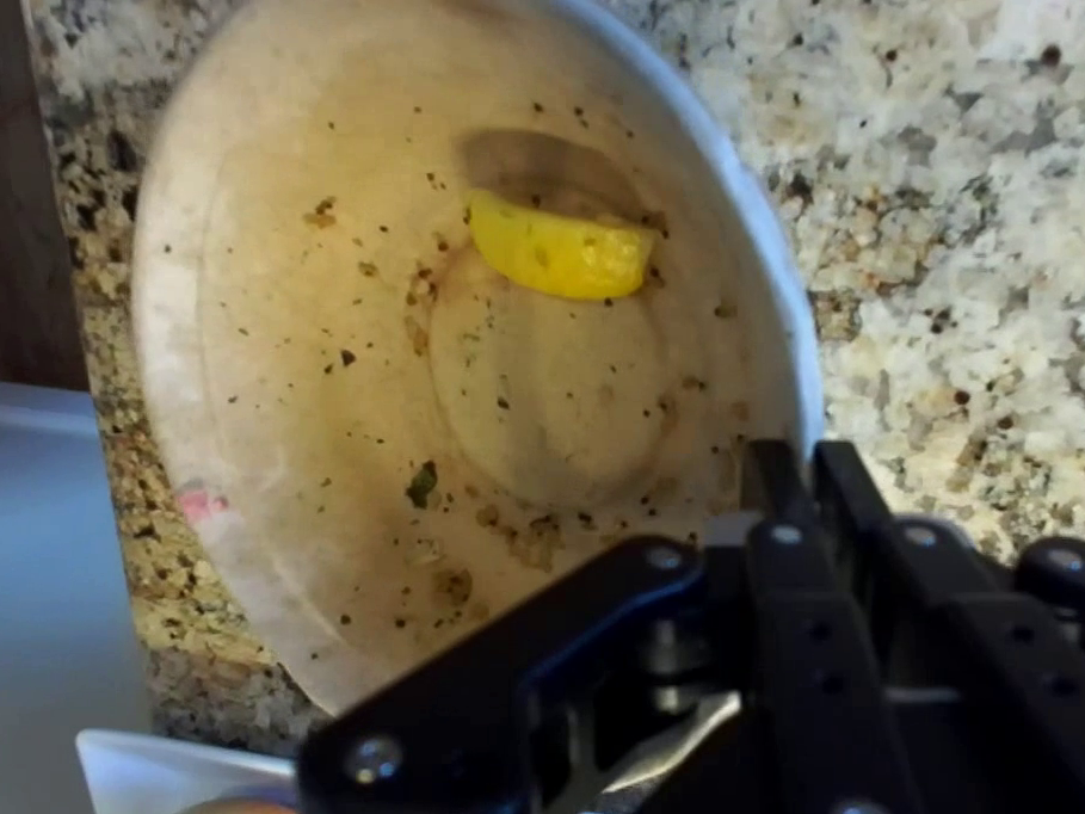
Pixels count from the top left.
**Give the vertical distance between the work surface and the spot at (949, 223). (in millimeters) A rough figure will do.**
0

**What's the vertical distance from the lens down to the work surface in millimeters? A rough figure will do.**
260

